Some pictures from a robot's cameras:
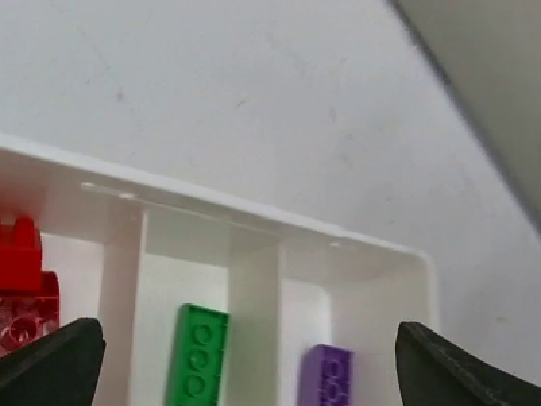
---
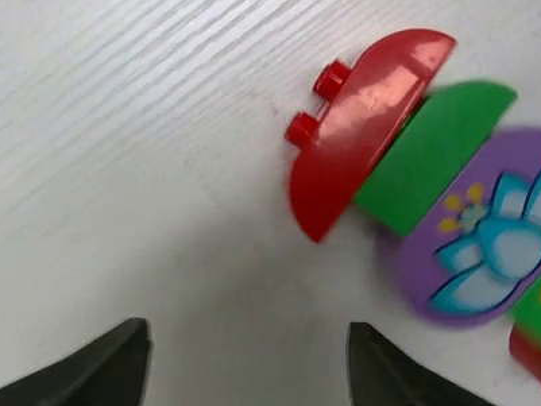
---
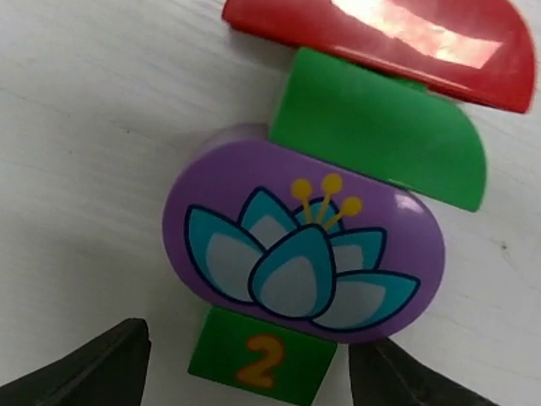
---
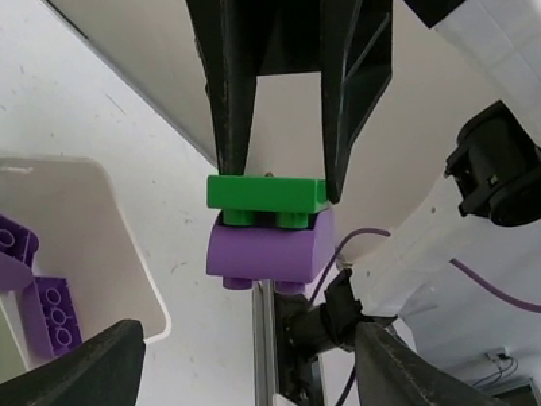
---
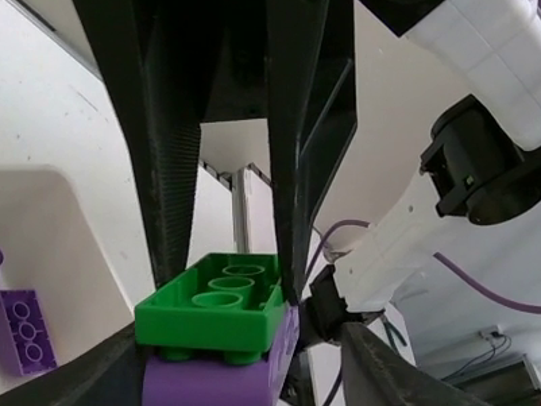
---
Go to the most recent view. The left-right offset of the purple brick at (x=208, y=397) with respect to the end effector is 0.8cm to the left.
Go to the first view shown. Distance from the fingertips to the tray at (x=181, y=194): 12.3cm.
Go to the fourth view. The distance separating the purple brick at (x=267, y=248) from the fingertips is 2.4cm.
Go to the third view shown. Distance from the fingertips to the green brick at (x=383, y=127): 7.0cm.
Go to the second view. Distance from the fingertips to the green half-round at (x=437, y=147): 7.2cm.
